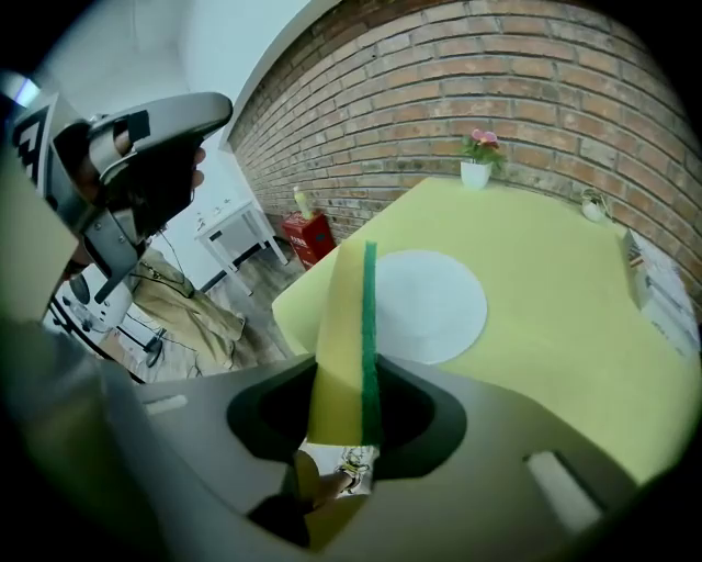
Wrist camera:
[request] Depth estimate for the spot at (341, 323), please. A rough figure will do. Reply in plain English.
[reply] Its depth is about 10 cm.
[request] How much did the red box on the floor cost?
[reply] Can't tell from the photo
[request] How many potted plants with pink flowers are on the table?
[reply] One
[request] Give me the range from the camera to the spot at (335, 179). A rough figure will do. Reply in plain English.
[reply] Approximately 79 cm.
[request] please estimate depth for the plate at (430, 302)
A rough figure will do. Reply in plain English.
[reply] Somewhere near 17 cm.
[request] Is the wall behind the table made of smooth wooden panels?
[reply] No, the wall behind the table is brick.
